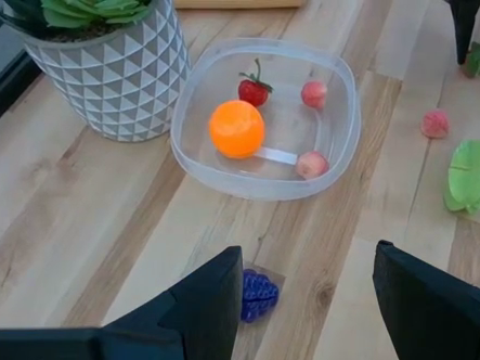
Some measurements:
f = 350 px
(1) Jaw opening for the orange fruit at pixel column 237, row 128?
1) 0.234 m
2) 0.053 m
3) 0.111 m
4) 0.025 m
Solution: 2)
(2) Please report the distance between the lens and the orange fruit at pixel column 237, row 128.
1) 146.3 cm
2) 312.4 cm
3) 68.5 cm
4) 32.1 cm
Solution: 4)
